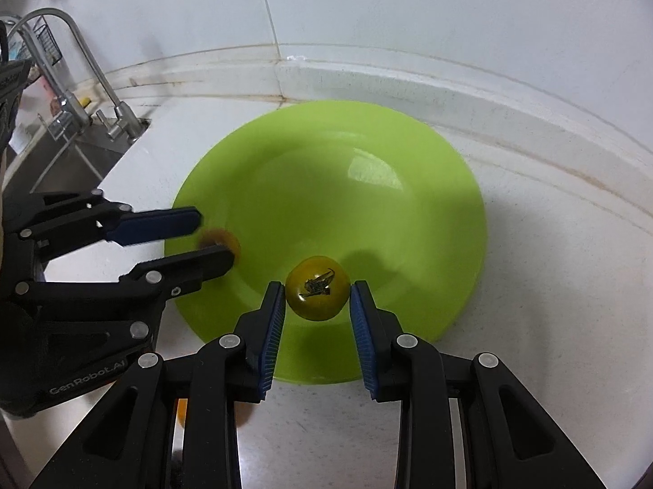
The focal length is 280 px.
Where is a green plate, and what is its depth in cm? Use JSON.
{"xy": [359, 184], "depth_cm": 19.7}
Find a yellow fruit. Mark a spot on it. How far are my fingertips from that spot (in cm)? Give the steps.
Where the fingertips would meet: pixel (319, 290), depth ≈ 12.9 cm
Yellow fruit: pixel (319, 285), depth ≈ 11.0 cm
Forward = object depth - fingertip depth = 11.0 - 12.9 = -1.9 cm
Right of the fingertips ≈ 0.0 cm
Down from the fingertips ≈ -0.8 cm
Straight-line distance = √(forward² + right² + down²) = √((-1.9)² + 0.0² + (-0.8)²) = 2.1 cm
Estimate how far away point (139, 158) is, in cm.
27.4
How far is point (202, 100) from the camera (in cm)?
32.0
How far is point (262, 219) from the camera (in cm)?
19.2
